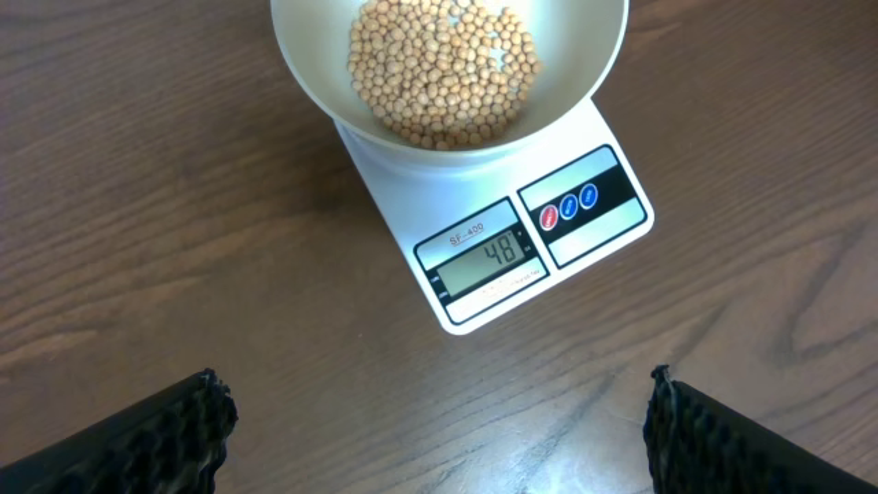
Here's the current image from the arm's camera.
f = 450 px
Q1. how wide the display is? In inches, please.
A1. 0.8 inches wide.

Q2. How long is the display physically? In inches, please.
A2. Around 2.0 inches, longest side.

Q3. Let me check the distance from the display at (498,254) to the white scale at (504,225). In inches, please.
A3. The distance is about 0.7 inches.

